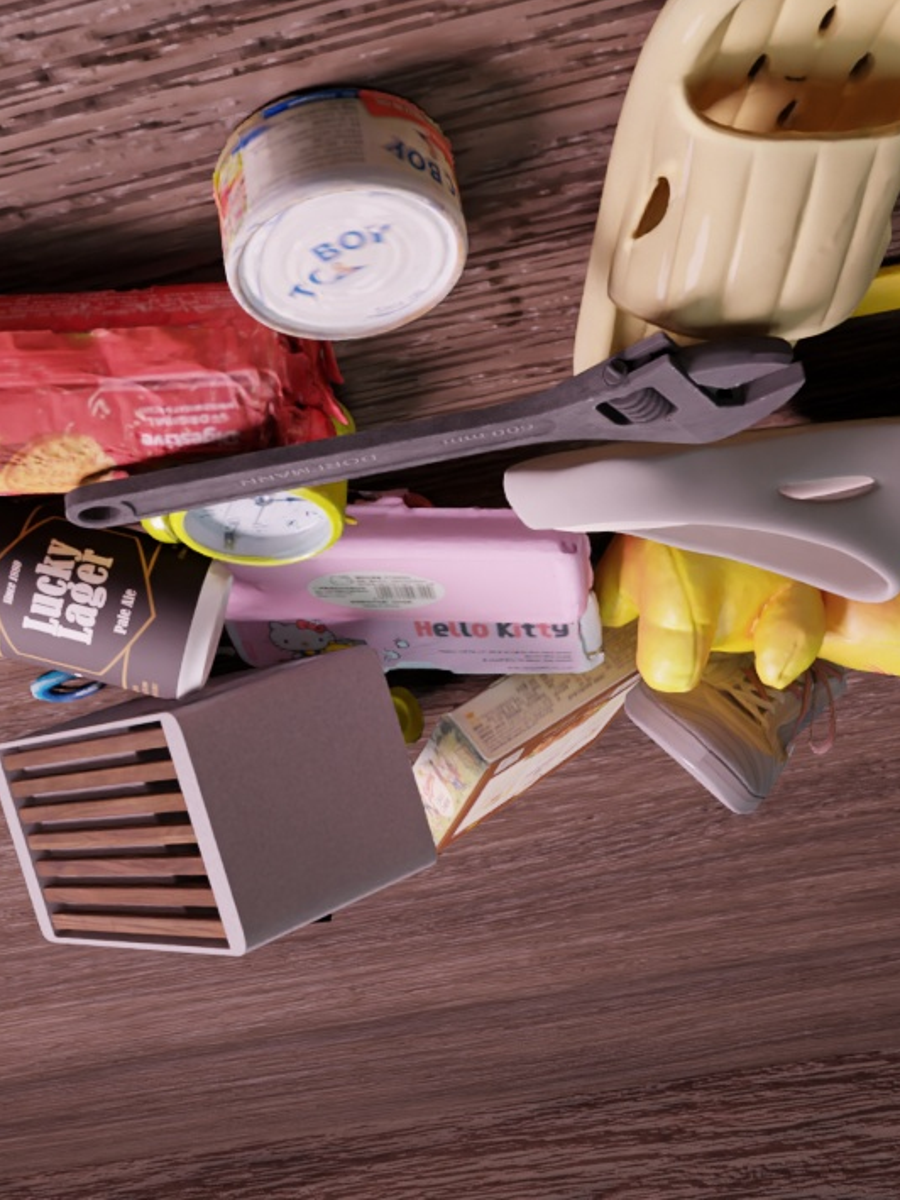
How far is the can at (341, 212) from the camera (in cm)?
54.3
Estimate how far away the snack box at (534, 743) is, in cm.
91.0
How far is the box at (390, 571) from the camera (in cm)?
77.9
